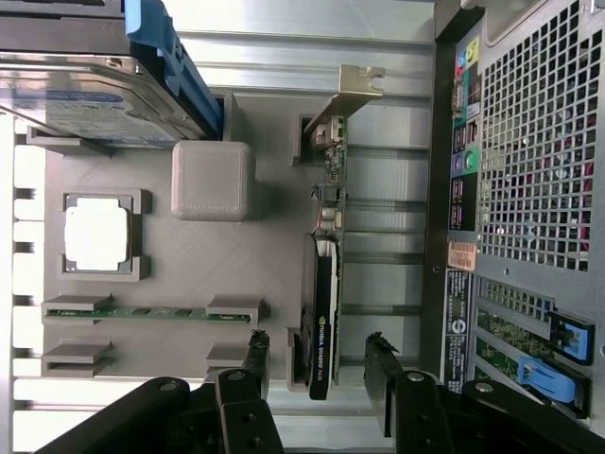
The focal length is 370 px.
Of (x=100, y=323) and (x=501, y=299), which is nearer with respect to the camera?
(x=501, y=299)

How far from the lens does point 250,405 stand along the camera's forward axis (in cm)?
8.6

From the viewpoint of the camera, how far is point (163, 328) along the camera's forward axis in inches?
10.77

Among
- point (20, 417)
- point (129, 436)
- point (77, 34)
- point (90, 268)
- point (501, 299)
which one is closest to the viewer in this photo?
point (129, 436)

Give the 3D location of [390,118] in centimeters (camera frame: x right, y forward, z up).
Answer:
(6.7, 28.0, 8.5)

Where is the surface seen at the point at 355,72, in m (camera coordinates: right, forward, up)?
(0.022, 0.153, 0.065)

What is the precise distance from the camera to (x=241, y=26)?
10.81 inches

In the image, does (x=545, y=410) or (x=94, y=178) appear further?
(x=94, y=178)

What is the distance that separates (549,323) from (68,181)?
306 mm

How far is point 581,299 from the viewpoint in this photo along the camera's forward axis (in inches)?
5.63

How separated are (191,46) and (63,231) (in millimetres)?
164

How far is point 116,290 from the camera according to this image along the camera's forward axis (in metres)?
0.27

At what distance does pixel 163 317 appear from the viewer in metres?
0.25

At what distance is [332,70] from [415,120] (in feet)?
0.24

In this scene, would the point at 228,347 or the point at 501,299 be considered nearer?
the point at 501,299

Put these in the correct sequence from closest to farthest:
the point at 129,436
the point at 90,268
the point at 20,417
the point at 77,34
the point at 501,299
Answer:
the point at 129,436, the point at 77,34, the point at 501,299, the point at 90,268, the point at 20,417

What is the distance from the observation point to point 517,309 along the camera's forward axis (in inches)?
7.55

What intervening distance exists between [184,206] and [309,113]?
0.550ft

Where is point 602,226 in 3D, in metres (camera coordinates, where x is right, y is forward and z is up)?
(0.110, 0.134, 0.002)

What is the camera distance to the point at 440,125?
0.26 meters

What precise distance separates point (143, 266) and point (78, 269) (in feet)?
0.14

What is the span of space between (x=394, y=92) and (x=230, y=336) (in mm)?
220

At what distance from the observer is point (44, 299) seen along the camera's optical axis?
0.27m
